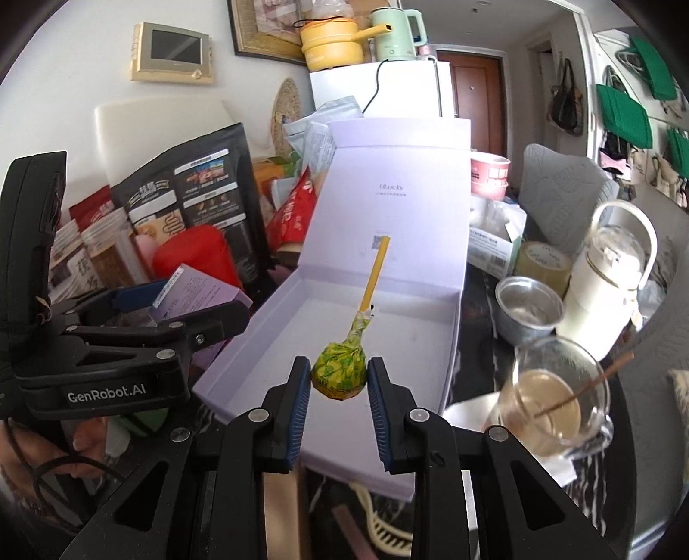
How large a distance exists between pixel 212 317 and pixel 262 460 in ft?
0.254

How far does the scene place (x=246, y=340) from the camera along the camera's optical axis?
0.951 ft

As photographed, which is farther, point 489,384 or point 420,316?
point 420,316

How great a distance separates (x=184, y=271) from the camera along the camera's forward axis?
0.177m

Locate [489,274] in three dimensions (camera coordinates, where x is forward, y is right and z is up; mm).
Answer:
(395, 253, 33)

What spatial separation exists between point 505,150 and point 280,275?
12.608 ft

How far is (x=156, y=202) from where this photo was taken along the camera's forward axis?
1.024ft

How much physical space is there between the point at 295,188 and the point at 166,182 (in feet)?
0.736

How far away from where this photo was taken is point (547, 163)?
0.509 meters

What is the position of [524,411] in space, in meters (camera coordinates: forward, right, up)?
(0.120, 0.112, -0.071)

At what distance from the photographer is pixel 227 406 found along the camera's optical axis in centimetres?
26.5

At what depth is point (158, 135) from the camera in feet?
1.155

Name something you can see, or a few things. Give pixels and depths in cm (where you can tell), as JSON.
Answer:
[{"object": "metal cup", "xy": [527, 308], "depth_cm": 30.0}, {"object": "green-wrapped lollipop", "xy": [339, 372], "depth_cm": 10.8}, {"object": "white flask", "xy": [603, 288]}, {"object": "tape roll", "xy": [542, 258], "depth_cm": 34.2}, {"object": "stick", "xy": [591, 383]}]

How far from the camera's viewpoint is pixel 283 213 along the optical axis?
419 mm

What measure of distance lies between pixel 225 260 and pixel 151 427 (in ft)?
0.751

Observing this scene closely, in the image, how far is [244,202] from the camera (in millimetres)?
359

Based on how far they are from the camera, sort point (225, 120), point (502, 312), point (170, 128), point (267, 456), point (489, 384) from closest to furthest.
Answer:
point (267, 456) < point (489, 384) < point (502, 312) < point (170, 128) < point (225, 120)

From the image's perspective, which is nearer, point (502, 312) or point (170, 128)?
point (502, 312)
